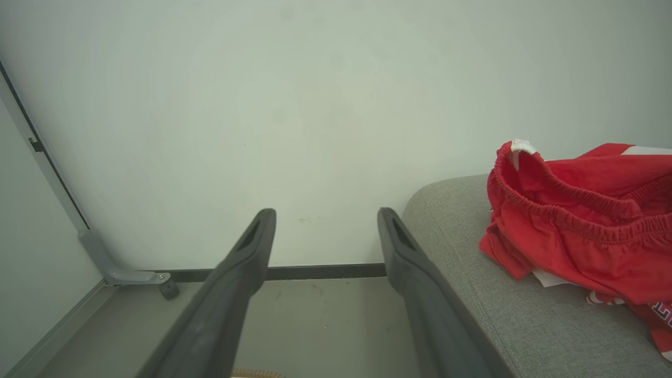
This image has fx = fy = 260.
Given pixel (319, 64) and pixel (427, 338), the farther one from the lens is pixel (319, 64).
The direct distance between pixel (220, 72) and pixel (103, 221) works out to 57.7 cm.
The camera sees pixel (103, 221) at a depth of 72.4 cm.
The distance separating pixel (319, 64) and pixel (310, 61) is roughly 1.8 cm.
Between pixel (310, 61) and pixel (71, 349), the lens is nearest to pixel (310, 61).
